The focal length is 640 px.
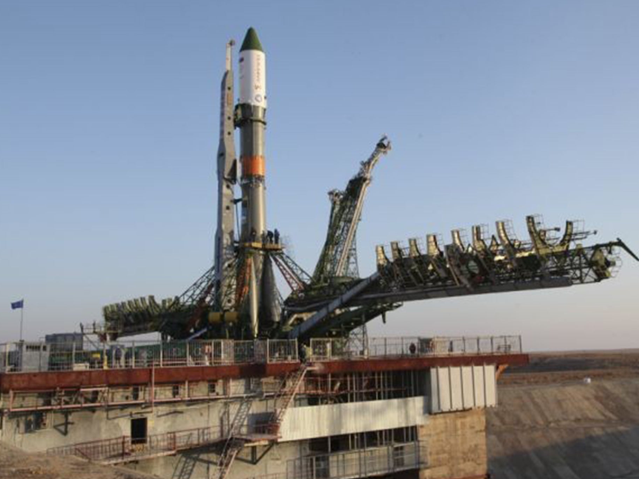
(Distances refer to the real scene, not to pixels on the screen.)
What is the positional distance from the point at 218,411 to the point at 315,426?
5930 mm

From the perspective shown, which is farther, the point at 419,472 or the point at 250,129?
the point at 250,129

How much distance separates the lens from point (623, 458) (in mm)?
78620

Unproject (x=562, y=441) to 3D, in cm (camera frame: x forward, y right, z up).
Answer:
(7923, 3054, -2540)

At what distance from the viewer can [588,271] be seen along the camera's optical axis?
3610cm

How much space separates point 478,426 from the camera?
144 ft

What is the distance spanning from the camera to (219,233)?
2298 inches

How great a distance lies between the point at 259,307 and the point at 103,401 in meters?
25.4

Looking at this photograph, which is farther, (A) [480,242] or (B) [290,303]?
(B) [290,303]

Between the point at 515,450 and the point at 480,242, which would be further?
the point at 515,450

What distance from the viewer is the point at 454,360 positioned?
43227 millimetres

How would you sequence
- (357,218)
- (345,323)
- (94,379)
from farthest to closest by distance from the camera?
(357,218) > (345,323) > (94,379)

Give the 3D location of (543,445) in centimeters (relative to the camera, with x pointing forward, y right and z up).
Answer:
(7662, 2717, -2506)

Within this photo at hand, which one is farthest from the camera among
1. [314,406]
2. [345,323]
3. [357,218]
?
[357,218]

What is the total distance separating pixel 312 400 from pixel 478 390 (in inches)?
482

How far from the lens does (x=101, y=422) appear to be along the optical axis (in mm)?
31515

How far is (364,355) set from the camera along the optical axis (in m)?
41.8

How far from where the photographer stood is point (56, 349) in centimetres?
3498

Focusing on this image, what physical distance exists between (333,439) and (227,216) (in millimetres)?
25453

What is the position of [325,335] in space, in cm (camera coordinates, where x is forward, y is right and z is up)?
(5371, 54, -811)

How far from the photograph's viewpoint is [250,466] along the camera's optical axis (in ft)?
117

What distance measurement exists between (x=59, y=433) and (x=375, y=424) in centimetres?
1812

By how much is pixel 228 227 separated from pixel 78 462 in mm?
38989
